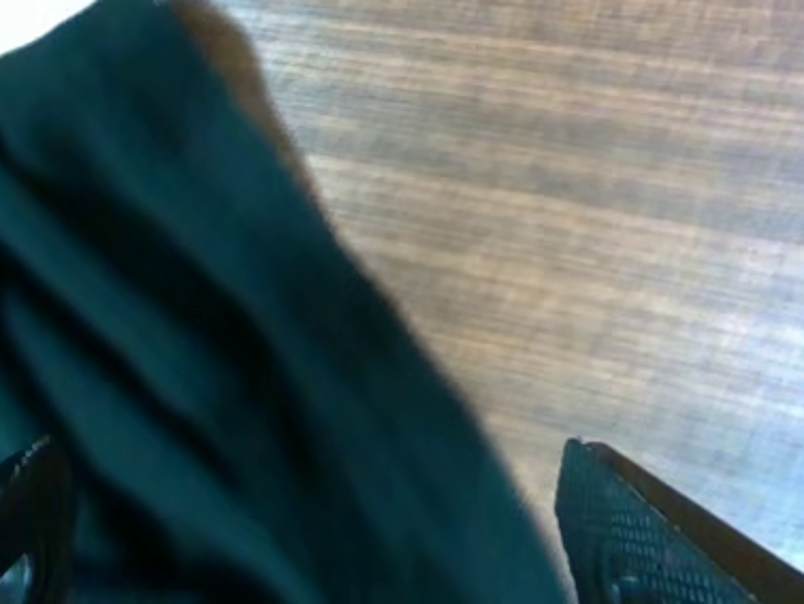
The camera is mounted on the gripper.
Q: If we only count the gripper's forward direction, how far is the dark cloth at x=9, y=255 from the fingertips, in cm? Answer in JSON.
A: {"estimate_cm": 4.2}
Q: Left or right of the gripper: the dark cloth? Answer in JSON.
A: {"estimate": "left"}
